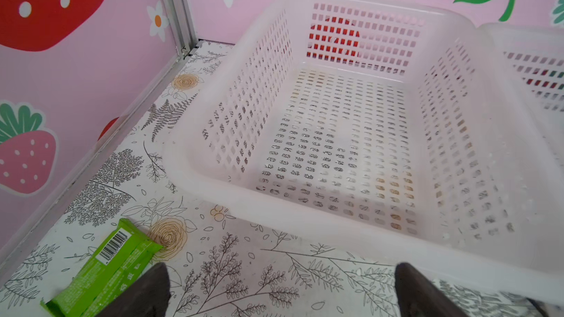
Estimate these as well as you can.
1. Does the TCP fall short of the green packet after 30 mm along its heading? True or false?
True.
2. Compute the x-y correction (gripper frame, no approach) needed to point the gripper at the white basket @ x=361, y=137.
104 mm to the right / 43 mm down.
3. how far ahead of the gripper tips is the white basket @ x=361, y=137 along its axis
Approximately 211 mm.
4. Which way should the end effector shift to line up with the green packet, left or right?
Left.
